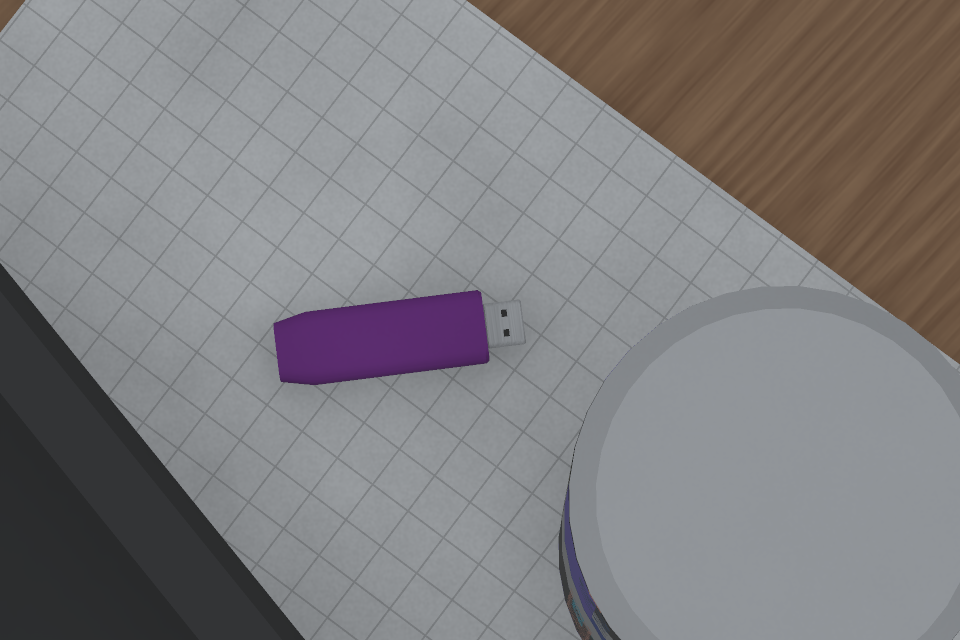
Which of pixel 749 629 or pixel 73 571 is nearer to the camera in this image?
pixel 749 629

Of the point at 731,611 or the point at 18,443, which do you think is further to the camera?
the point at 18,443

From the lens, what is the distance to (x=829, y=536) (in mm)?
591

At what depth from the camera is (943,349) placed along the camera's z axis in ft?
2.36

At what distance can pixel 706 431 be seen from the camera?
59.3 cm

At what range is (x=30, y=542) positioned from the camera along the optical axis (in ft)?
2.33

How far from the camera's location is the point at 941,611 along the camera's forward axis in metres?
0.59

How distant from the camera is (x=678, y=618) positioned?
59.0 cm

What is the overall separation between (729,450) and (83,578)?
0.16m

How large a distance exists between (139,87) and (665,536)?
0.18 meters

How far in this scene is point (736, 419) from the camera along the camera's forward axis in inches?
23.36

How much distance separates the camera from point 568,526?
60.4 centimetres

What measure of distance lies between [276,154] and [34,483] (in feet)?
0.25

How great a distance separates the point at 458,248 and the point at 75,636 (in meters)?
0.10

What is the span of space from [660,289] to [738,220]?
0.76 inches

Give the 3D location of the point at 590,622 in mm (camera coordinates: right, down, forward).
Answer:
(18, 50, 641)

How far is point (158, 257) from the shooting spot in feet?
2.36

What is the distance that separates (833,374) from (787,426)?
0.035ft

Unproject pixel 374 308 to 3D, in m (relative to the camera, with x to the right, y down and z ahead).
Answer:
(-0.019, -0.002, 0.711)

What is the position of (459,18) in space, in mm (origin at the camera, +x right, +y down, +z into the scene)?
(-4, -56, 726)

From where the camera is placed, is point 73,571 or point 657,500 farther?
point 73,571
